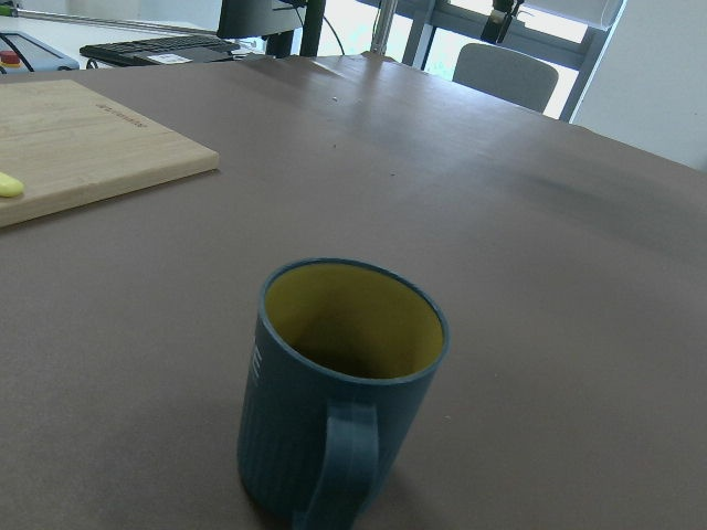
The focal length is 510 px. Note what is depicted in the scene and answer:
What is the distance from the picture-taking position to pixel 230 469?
0.247 meters

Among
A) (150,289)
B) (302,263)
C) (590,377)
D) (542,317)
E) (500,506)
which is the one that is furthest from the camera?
(542,317)

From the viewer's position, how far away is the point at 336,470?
16.6cm

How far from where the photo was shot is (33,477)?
0.220 metres

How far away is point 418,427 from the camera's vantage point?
29.8 centimetres

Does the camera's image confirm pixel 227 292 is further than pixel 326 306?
Yes

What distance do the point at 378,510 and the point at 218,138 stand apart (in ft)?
1.579

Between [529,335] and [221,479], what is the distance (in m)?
0.269

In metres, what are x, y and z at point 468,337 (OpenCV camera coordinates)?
(0.087, 0.052, 0.389)

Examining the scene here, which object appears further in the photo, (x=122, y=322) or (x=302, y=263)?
(x=122, y=322)

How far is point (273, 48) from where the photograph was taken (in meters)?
1.389

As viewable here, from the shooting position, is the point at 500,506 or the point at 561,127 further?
the point at 561,127

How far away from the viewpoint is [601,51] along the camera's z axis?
2268mm

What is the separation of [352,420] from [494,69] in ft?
7.642

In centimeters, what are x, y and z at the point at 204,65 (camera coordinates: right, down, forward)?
(-25.3, -34.4, 87.2)

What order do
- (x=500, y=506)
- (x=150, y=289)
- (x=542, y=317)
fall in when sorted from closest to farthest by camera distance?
1. (x=500, y=506)
2. (x=150, y=289)
3. (x=542, y=317)

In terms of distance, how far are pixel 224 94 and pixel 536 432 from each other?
0.649 metres

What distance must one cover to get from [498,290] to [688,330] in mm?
194

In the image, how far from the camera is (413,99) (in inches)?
41.12

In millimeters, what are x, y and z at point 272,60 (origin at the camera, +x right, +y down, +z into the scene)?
(-166, -422, 1043)

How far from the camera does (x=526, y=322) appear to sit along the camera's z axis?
42.5 cm

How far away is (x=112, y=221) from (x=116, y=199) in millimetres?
39

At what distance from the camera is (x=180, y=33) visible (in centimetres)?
147.8
